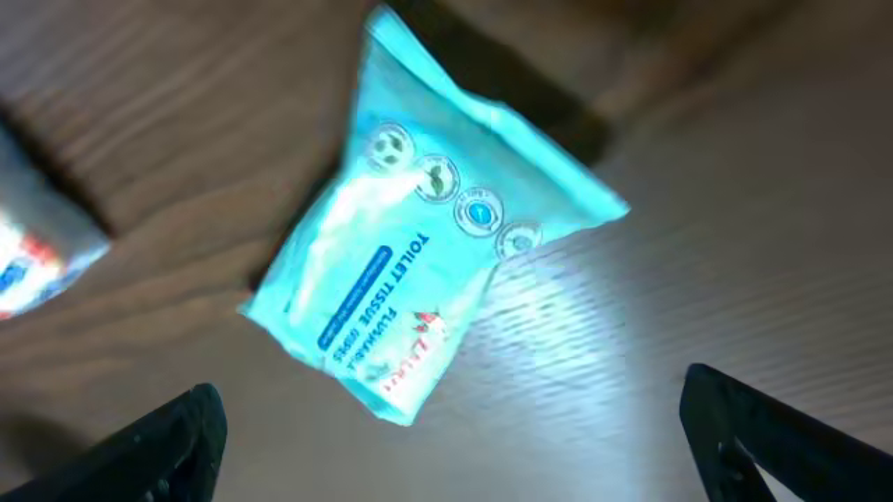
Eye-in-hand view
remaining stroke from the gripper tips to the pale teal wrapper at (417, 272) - 5.7 cm
